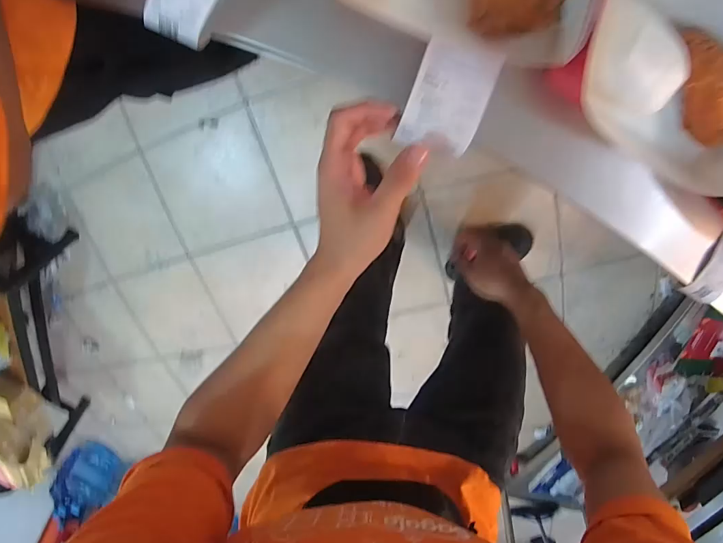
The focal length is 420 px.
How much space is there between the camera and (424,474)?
0.489 m

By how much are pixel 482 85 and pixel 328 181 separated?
0.138 meters

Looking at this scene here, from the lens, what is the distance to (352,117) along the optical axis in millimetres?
300

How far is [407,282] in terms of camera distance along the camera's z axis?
133.6 cm

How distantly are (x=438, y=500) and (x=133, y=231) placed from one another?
129.5 cm

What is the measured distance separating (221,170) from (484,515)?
1.102m

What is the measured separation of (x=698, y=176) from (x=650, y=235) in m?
0.076

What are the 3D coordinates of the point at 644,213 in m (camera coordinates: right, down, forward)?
(0.257, -0.052, 0.315)

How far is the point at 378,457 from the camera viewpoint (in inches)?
19.80

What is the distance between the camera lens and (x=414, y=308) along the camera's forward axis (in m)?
1.381

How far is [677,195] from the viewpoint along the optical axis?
29.9 centimetres

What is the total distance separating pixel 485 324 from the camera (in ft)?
2.283

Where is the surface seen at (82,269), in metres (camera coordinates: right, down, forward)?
(-1.103, -0.005, 1.396)

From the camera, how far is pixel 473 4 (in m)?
0.230

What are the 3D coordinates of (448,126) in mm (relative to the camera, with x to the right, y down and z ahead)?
(66, -109, 299)

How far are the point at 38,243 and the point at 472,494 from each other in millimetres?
1590

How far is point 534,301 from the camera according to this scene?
481 millimetres
